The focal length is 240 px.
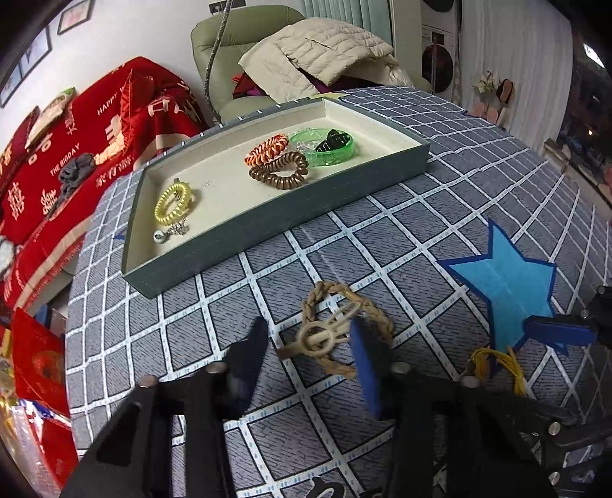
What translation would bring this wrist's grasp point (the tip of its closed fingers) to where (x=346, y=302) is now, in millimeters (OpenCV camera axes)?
(23, -10, 10)

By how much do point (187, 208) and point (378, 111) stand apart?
33.1cm

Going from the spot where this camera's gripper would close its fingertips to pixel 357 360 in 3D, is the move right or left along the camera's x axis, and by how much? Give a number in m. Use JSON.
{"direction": "right", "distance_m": 0.021}

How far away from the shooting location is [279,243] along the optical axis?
0.580 ft

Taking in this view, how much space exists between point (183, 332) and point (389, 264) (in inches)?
5.85

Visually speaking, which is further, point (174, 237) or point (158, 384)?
point (174, 237)

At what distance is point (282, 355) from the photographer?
4.97 inches

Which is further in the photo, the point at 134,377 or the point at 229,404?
the point at 134,377

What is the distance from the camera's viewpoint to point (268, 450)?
0.094 m

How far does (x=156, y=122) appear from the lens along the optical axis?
602 millimetres

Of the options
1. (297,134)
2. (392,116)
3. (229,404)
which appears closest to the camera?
(229,404)

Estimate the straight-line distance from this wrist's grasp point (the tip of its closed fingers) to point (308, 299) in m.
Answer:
0.016

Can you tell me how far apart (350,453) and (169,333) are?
0.139 meters

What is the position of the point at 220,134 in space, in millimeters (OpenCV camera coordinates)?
(-123, -176, 276)

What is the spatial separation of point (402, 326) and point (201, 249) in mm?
141

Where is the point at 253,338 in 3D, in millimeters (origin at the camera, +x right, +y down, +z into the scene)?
(-24, 33, 97)

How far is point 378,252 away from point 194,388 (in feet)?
0.454

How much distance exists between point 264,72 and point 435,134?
0.632 meters

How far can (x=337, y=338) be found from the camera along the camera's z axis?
124 mm

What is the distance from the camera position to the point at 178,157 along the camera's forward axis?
0.268 m

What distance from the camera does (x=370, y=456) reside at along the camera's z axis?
3.41 inches

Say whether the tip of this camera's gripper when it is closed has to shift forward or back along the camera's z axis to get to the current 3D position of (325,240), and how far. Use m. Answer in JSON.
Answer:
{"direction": "forward", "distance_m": 0.041}

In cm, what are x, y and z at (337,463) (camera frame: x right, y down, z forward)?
(1.5, 10.2, 8.7)

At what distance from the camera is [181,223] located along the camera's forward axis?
203mm

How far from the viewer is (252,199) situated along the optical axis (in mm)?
210

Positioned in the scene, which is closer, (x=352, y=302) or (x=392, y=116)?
(x=352, y=302)

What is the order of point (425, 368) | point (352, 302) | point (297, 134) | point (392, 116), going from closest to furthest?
point (425, 368)
point (352, 302)
point (297, 134)
point (392, 116)
